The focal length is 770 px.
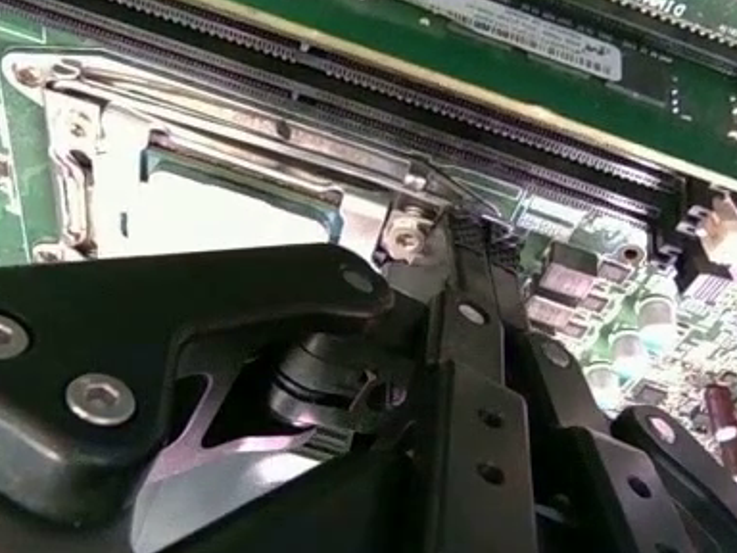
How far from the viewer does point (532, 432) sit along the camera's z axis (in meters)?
0.11

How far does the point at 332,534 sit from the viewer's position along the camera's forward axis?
7.3cm

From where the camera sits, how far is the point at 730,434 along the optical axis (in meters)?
0.17

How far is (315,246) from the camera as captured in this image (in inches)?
4.64

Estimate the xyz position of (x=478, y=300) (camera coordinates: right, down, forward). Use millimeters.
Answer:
(19, 4, 128)

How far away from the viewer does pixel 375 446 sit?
0.309 ft

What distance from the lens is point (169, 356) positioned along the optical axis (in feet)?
0.27

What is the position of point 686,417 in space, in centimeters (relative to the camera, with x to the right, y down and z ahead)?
(8.0, 3.5, 18.6)

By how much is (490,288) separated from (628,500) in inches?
2.19

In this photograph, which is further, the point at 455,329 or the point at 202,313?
the point at 455,329

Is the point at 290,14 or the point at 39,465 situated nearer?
the point at 39,465

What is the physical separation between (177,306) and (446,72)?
44mm

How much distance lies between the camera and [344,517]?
7.5 cm

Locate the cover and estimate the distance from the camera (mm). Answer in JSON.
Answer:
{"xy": [233, 141], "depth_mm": 150}

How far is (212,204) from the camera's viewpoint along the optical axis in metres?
0.16

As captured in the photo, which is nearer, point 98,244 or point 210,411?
point 210,411

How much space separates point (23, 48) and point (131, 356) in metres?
0.10

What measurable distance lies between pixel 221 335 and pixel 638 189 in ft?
0.28
